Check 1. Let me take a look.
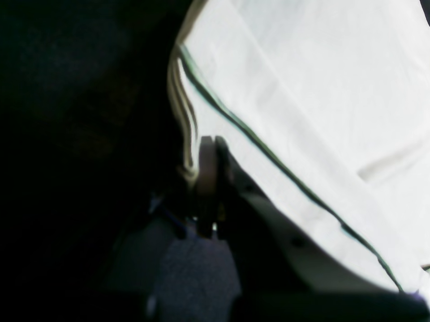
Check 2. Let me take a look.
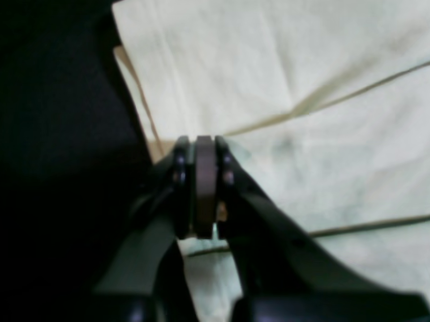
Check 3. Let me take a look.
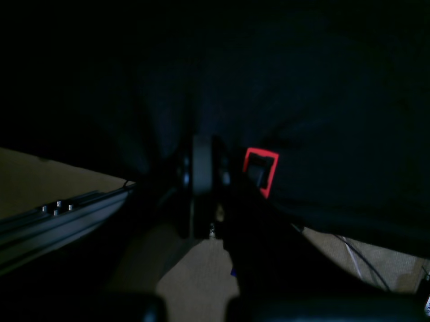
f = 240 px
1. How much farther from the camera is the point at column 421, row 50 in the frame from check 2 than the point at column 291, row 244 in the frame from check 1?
0.059m
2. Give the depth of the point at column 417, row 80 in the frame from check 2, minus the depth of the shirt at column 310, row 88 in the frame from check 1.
-0.040m
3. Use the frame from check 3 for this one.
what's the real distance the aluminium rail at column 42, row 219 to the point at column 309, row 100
0.417m
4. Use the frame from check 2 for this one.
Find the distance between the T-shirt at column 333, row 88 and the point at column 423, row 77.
0.040m
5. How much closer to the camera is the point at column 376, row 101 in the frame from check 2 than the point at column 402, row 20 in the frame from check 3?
0.059m
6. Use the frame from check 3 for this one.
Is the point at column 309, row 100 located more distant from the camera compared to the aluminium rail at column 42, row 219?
No
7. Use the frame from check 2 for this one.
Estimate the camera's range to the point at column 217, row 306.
0.144m
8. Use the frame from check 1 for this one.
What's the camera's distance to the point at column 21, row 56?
0.077m
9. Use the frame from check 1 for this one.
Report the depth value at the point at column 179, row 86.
0.103m
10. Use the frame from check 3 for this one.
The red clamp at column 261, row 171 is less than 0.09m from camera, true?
No
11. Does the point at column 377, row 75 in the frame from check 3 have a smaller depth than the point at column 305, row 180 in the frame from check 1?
No
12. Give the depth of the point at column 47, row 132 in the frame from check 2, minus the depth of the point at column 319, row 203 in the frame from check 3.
-0.084m
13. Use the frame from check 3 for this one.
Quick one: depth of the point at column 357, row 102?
0.200m
